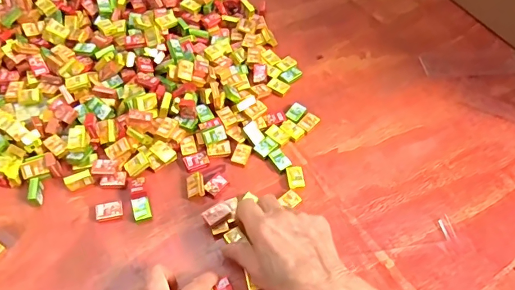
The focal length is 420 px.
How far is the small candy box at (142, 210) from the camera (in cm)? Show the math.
Edges: (138, 198), (144, 220)
Physical span ≈ 2.3 cm
Apparent span = √((144 − 138)² + (220 − 198)²) = 23 px
Depth = focal length × physical span / apparent span = 420 × 2.3 / 23 = 42.0 cm
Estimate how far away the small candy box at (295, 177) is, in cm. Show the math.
Edges: (293, 166), (297, 188)
Physical span ≈ 2.5 cm
Apparent span = √((297 − 293)² + (188 − 166)²) = 22 px
Depth = focal length × physical span / apparent span = 420 × 2.5 / 22 = 47.7 cm
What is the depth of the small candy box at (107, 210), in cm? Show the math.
Edges: (95, 213), (123, 208)
Physical span ≈ 2.8 cm
Apparent span = √((123 − 95)² + (213 − 208)²) = 28 px
Depth = focal length × physical span / apparent span = 420 × 2.8 / 28 = 42.0 cm
